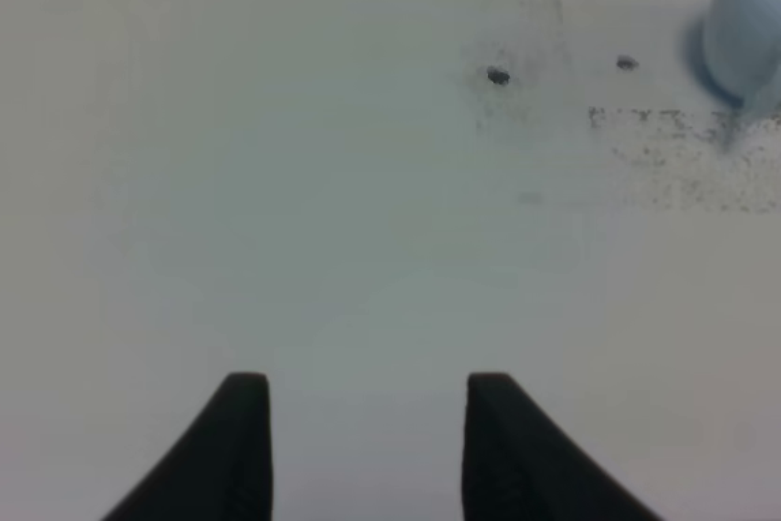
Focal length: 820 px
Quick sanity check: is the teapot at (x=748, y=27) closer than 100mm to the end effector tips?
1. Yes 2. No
2
